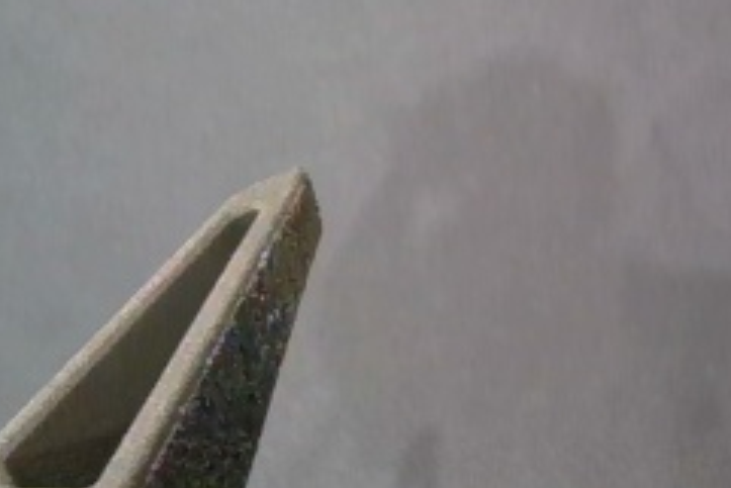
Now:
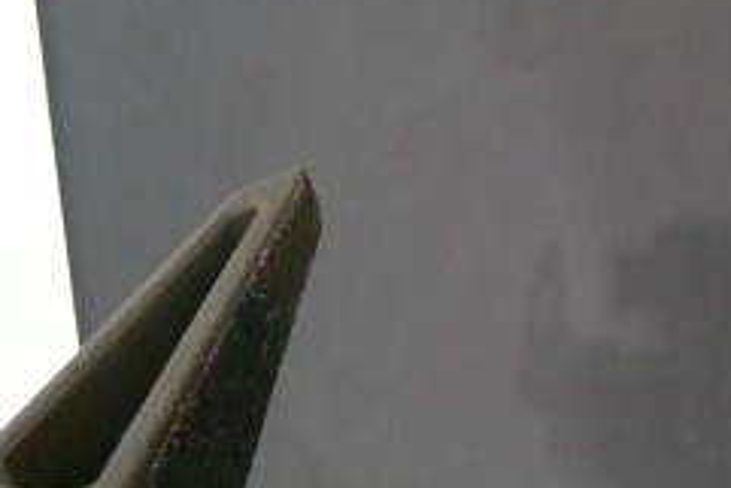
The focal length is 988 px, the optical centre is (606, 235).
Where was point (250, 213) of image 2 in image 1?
on the gripper
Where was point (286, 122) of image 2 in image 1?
out of view
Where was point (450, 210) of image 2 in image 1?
out of view
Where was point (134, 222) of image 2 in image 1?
out of view
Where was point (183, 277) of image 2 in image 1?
on the gripper
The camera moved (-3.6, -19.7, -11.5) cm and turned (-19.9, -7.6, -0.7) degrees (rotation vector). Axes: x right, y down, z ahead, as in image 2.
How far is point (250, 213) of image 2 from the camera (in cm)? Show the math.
Same point in image 1: it moves with the camera, so can't triangulate
Depth by eye ≈ 11.1 cm
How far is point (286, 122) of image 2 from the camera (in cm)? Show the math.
Same point in image 1: out of view, so can't triangulate
Depth by eye ≈ 37.1 cm
